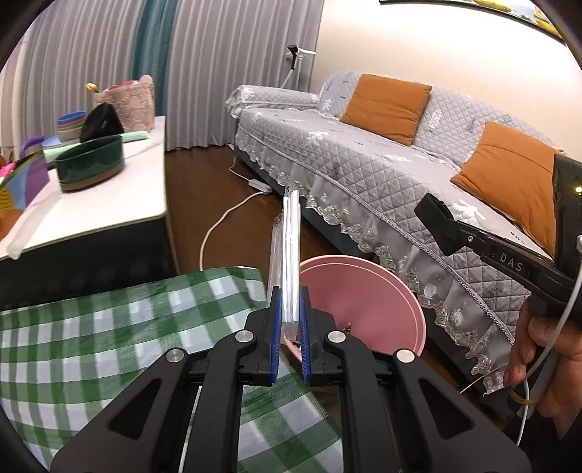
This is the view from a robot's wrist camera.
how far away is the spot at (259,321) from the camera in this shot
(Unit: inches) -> 3.5 in
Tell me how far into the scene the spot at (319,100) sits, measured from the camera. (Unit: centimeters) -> 158.8 cm
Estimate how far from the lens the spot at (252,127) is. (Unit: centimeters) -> 120.1 cm
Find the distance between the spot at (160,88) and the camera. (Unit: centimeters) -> 132.2 cm
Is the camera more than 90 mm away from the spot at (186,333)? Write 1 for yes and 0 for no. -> 1
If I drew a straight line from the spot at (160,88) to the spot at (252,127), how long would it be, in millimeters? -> 1046 mm
